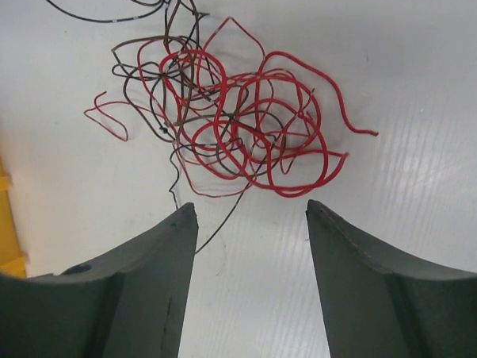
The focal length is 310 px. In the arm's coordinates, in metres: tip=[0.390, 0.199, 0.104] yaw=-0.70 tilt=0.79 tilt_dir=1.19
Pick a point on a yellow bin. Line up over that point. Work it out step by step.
Yellow bin: at (11, 255)
Spot straight below the gripper: (288, 178)
Gap right in the picture ≈ -0.296 m
Gap up in the picture ≈ -0.095 m
Picture right, in the arm's axes = (cos(yaw), sin(yaw)) = (cos(-0.70), sin(-0.70)) = (0.765, -0.644)
Picture up, in the arm's axes = (-sin(yaw), cos(yaw)) = (0.644, 0.765)
Move = gap right × picture right + gap up × picture up = -0.296 × (0.765, -0.644) + (-0.095) × (0.644, 0.765) = (-0.288, 0.118) m
Target = tip + move = (0.390, 0.199) + (-0.288, 0.118) = (0.102, 0.317) m
Distance to move = √((-0.288)² + 0.118²) = 0.311 m
Lined up already (within 0.02 m)? 0.311 ≥ 0.02, so no
